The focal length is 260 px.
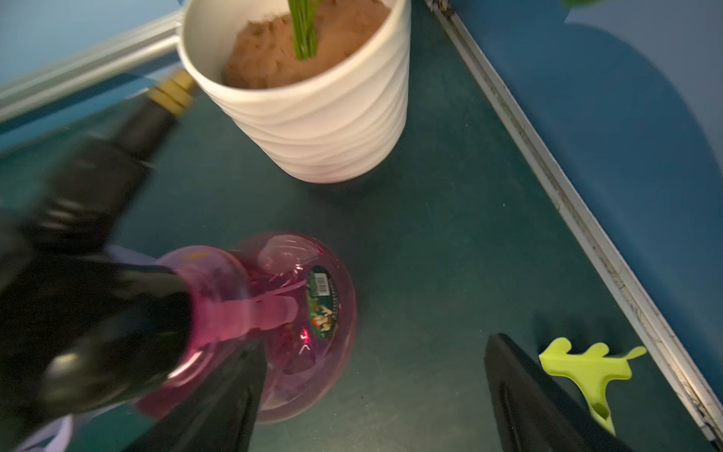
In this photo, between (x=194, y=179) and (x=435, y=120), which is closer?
(x=435, y=120)

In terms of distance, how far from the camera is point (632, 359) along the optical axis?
0.245 metres

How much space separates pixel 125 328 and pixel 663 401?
0.394m

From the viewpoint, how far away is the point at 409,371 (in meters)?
0.271

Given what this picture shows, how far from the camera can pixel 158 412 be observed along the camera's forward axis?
15.0 centimetres

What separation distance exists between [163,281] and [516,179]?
1.129 ft

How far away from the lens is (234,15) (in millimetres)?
259

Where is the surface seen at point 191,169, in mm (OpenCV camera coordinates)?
(-256, -80, 387)

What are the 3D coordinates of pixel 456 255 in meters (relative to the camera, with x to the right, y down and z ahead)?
(0.108, 0.030, 0.295)

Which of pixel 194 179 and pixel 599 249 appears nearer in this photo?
pixel 599 249

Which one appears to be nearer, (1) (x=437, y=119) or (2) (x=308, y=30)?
(2) (x=308, y=30)

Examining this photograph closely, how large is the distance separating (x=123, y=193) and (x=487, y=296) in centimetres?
30.0

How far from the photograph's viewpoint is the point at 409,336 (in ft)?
0.919

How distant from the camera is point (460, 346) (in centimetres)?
27.0

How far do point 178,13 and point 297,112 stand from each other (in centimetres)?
36.1

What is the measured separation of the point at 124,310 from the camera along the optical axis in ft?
0.315

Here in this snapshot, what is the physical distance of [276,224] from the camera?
0.341 metres
